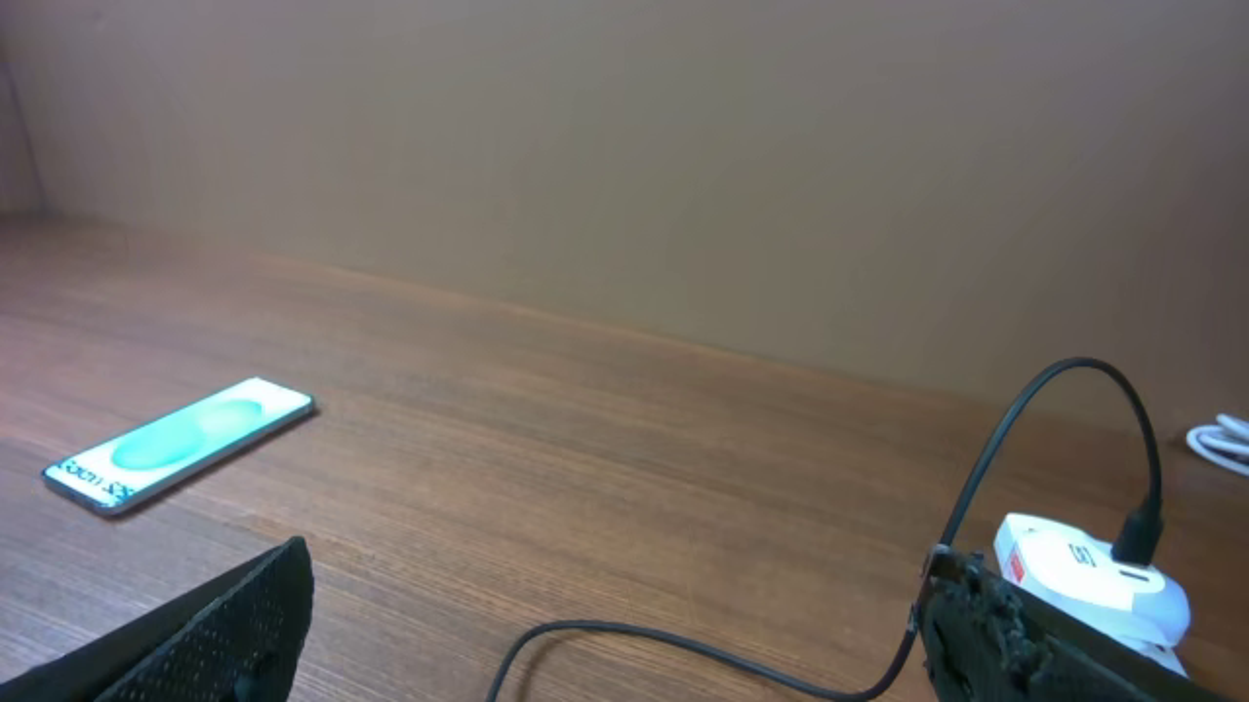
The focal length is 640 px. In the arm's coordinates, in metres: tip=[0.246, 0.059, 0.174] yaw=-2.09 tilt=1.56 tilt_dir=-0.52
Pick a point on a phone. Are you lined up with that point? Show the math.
Phone: at (123, 470)
Where the gripper would land, going straight down: below the image
Offset right in the image ~ -0.278 m
Offset up in the image ~ 0.235 m
Image right, in the arm's axes = (cos(yaw), sin(yaw)) = (cos(-2.09), sin(-2.09)) = (-0.496, -0.868)
Image up, in the arm's axes = (-sin(yaw), cos(yaw)) = (0.868, -0.496)
Move = offset right * image right + offset up * image up = -0.278 * (-0.496, -0.868) + 0.235 * (0.868, -0.496) = (0.342, 0.125) m
Goal = tip + move = (0.246, 0.059) + (0.342, 0.125) = (0.588, 0.184) m
Length of the move = sqrt(0.342**2 + 0.125**2) = 0.364 m
Lined up (within 0.02 m)? 0.364 >= 0.02, so no
